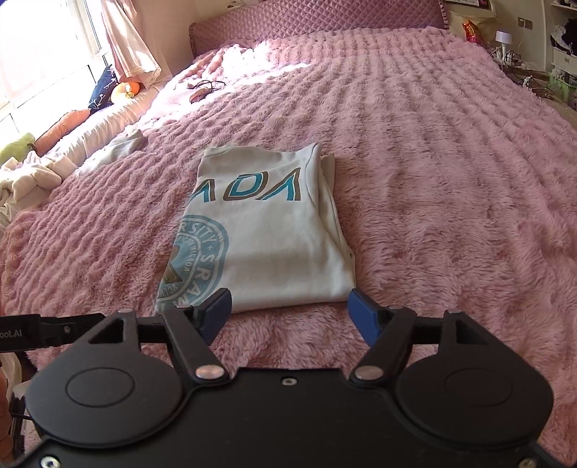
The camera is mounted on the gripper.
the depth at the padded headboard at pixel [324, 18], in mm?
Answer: 1391 mm.
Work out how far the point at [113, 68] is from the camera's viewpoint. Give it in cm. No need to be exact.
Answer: 116 cm.
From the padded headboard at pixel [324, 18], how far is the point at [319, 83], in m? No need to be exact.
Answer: 1.14 m.
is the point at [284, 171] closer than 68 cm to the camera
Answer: Yep.
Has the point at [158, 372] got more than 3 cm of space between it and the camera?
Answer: Yep.
